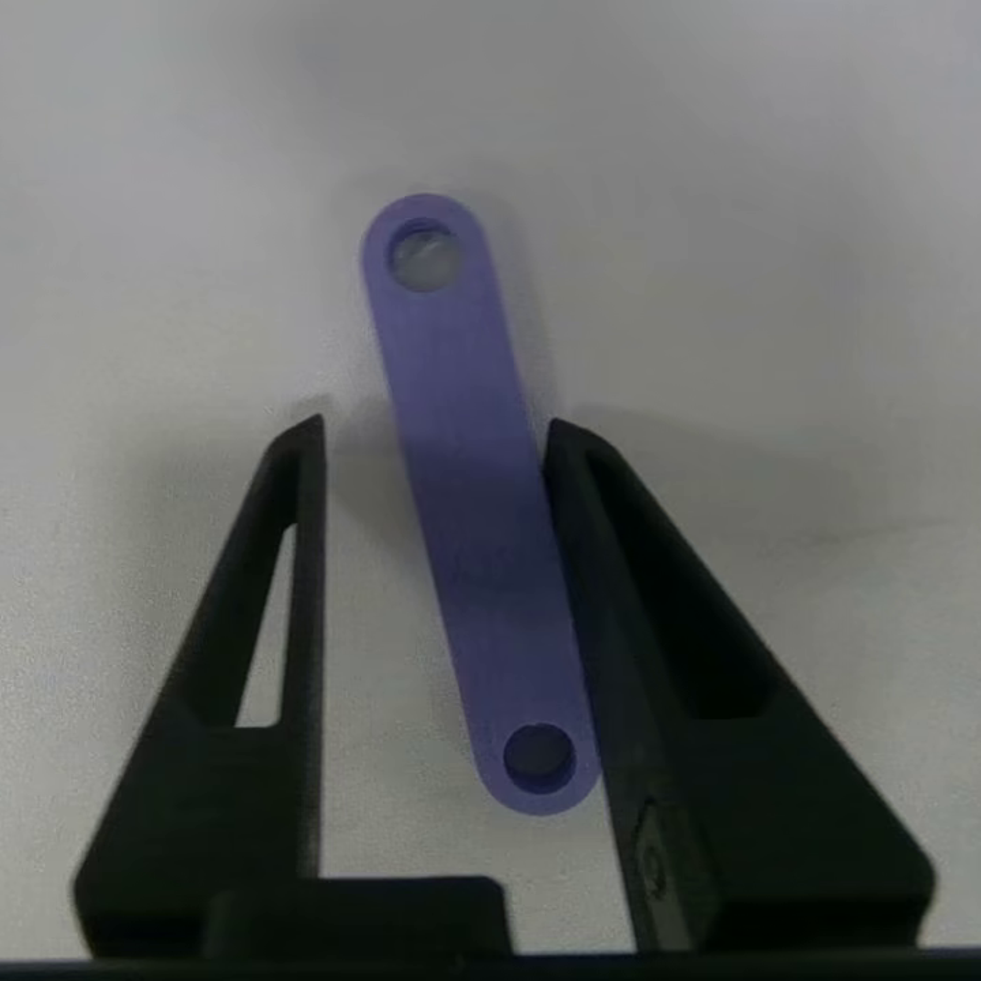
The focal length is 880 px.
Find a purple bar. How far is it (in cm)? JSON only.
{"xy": [470, 451], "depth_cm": 12.2}
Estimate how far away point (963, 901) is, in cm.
12.7
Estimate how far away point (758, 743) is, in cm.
7.4
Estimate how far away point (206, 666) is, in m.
0.086
